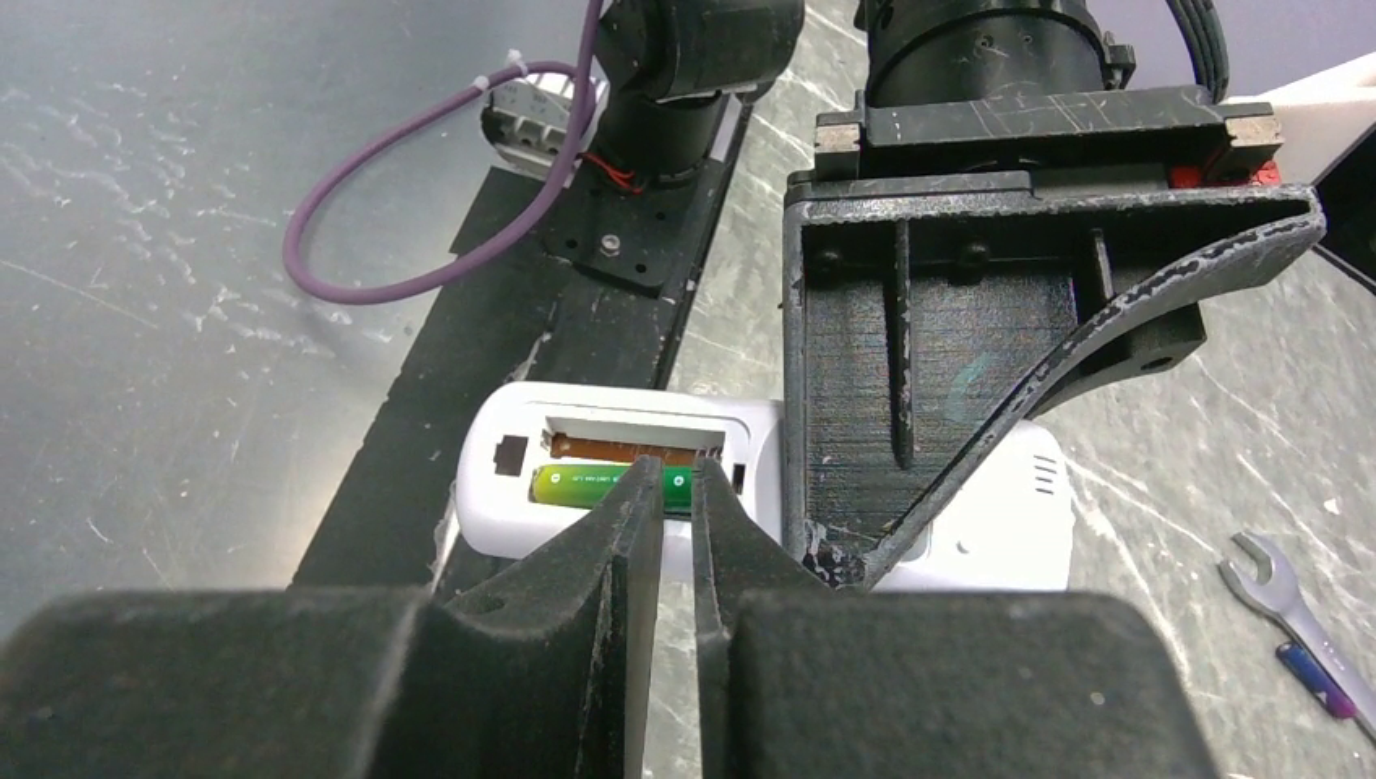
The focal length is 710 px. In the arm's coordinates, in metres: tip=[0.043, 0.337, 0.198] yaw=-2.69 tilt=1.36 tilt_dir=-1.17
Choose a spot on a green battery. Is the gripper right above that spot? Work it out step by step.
Green battery: at (565, 486)
Where the gripper would land: (589, 621)
Error right in the image: about -0.022 m
Error up in the image: about 0.002 m
Image right, in the arm's axes = (cos(yaw), sin(yaw)) = (cos(-2.69), sin(-2.69)) = (-0.900, -0.436)
Image up, in the arm's axes = (-sin(yaw), cos(yaw)) = (0.436, -0.900)
Move = error right * image right + error up * image up = -0.022 * (-0.900, -0.436) + 0.002 * (0.436, -0.900) = (0.021, 0.008) m
Goal = tip + move = (0.043, 0.337) + (0.021, 0.008) = (0.064, 0.345) m
Length of the move = sqrt(0.021^2 + 0.008^2) = 0.022 m
Lined up (within 0.02 m)? 0.022 >= 0.02, so no
